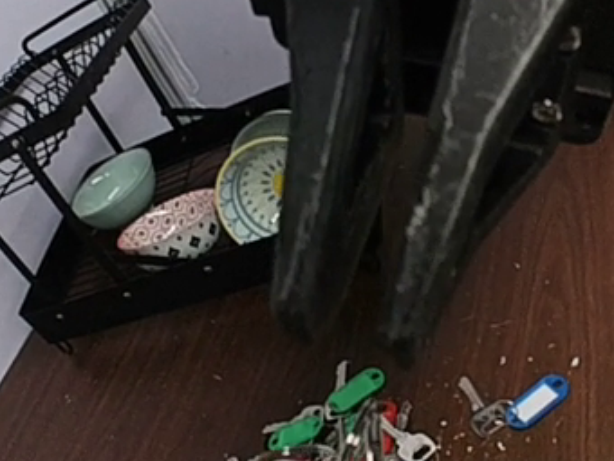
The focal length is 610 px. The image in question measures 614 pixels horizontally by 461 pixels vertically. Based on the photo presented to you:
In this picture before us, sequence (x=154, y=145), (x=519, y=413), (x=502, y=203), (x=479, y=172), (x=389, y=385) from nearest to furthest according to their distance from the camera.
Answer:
(x=479, y=172)
(x=502, y=203)
(x=519, y=413)
(x=389, y=385)
(x=154, y=145)

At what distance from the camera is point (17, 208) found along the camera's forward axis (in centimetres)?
71.6

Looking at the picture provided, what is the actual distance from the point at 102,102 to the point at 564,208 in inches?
25.51

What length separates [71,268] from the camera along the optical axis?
2.326 ft

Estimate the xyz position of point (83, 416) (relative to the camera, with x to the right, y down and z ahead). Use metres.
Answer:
(-0.225, 0.186, 0.565)

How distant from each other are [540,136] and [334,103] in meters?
0.060

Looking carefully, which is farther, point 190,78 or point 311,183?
point 190,78

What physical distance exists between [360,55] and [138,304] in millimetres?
535

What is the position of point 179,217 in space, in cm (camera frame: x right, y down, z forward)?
(-13.3, -1.2, 62.8)

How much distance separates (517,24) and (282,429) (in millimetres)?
415

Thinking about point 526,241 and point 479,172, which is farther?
point 526,241

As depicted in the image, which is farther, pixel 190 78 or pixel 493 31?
pixel 190 78

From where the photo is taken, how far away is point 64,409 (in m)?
0.584

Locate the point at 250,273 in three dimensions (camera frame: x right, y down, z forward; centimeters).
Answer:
(-5.2, 3.9, 55.0)

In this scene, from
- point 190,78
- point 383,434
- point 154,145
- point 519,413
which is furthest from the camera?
point 190,78

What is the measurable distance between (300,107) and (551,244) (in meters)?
0.430

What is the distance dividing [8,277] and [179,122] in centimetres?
29.6

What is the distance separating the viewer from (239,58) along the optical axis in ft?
2.897

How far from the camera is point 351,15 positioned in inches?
3.56

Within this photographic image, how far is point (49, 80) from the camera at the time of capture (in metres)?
0.720

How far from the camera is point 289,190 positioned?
0.088m

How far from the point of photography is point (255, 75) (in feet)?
2.941

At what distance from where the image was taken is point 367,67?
0.091 m
